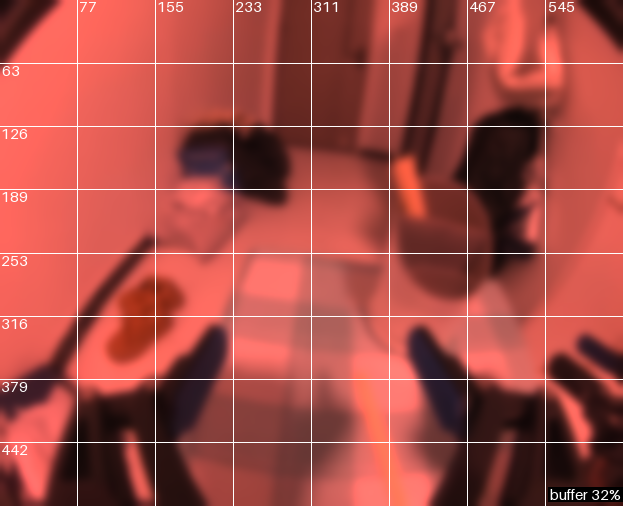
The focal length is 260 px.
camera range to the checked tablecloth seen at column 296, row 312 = 317 millimeters.
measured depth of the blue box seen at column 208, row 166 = 1159 millimeters.
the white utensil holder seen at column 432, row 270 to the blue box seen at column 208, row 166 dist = 1207 millimeters.
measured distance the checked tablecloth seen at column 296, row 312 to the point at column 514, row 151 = 522 millimeters.
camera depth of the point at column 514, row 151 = 371 millimeters.
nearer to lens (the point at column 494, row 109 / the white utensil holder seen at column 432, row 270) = The white utensil holder seen at column 432, row 270.
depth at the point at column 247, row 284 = 345 millimeters.
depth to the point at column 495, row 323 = 314 millimeters.
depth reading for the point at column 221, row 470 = 154 millimeters.
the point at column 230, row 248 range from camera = 1082 millimeters.
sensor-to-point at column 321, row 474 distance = 163 millimeters.
